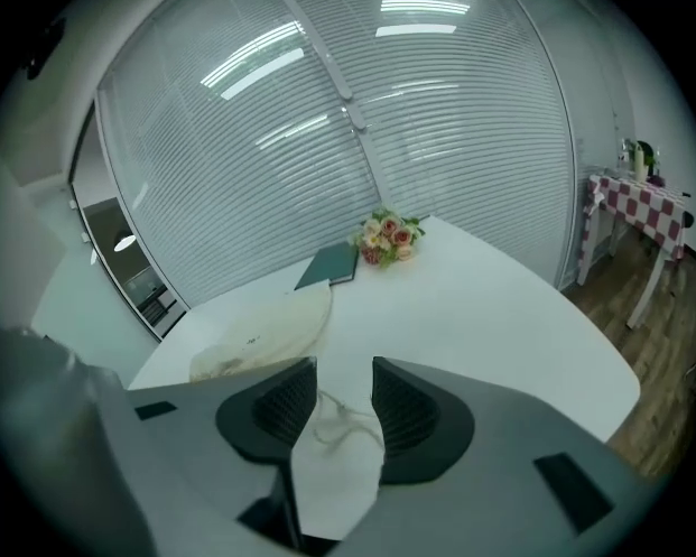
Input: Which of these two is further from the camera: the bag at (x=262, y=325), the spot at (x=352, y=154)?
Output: the spot at (x=352, y=154)
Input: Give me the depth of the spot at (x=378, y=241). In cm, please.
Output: 33.3cm
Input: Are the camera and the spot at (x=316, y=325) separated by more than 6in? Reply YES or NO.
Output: YES
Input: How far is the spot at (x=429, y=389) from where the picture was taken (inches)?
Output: 2.5in
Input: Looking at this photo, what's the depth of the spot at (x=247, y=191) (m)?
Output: 0.477m
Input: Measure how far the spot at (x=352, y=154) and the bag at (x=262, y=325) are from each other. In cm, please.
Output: 52.5cm
